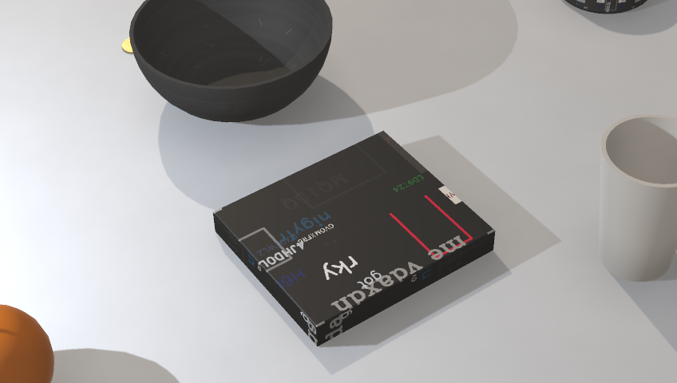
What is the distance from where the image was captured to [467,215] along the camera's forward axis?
2.844 ft

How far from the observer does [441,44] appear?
104.1cm

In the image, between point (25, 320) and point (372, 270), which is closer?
point (25, 320)

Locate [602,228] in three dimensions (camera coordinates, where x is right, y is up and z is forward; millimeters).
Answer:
(175, -25, 838)

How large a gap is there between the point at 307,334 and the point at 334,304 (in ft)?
0.09

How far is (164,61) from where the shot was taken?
0.99 m

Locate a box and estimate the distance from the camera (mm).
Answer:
(352,235), 854 mm

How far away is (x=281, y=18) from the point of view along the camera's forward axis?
3.342 ft

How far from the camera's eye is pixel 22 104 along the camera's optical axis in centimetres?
99.4

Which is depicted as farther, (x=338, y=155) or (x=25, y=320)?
(x=338, y=155)

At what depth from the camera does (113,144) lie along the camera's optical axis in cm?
95.8

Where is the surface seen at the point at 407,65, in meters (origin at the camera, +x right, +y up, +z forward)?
(0.056, 0.102, 1.021)

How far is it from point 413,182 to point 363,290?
4.24 inches

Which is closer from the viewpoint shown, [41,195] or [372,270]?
[372,270]

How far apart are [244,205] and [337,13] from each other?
0.26 metres

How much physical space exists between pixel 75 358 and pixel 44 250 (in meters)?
0.10

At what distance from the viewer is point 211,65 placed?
3.338 ft

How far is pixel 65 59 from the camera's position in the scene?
1035 millimetres
